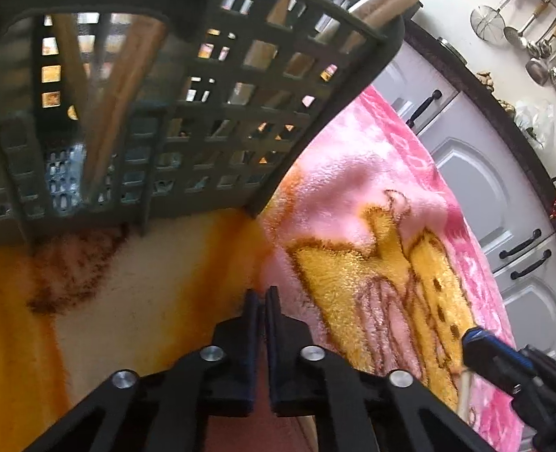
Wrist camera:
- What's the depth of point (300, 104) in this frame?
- 91mm.
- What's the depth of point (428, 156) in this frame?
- 357mm.
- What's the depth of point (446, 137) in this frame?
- 542mm.
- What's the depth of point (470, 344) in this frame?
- 108mm.
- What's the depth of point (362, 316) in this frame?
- 148mm.
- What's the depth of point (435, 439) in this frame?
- 48mm.
